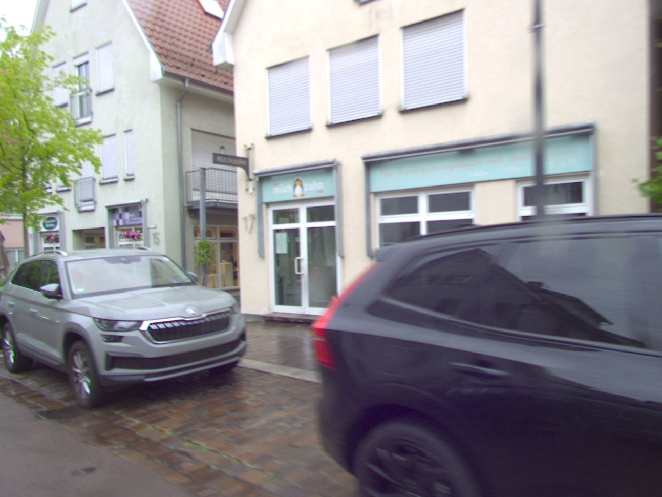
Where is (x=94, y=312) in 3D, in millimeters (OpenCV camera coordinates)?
(-2376, 627, 5315)

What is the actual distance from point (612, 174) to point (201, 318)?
576cm

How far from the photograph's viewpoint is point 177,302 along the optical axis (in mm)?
5660

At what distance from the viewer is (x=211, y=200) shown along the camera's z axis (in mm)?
14619

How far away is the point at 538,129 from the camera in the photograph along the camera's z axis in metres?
4.51

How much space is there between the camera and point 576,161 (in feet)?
23.5

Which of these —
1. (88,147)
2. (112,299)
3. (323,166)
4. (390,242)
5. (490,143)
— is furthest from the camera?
(88,147)

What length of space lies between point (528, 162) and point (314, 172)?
4.12 m

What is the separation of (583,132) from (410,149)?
2683 mm

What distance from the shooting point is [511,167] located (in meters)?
7.70

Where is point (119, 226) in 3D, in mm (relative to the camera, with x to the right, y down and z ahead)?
(-6426, -654, 16033)

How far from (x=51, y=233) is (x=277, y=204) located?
38.9 ft

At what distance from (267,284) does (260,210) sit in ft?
4.99

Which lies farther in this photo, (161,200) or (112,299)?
(161,200)

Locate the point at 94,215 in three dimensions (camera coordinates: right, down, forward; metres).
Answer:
(-7.54, -1.01, 16.93)

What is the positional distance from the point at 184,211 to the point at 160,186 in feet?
3.14

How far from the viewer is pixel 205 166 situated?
15975 mm

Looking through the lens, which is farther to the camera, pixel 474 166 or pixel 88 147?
pixel 88 147

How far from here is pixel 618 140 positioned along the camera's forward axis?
22.4ft

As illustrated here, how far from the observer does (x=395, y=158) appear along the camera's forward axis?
8.85 meters

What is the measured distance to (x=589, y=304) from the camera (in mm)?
2013

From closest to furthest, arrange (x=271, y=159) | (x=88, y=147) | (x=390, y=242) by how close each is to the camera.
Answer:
(x=390, y=242) < (x=271, y=159) < (x=88, y=147)
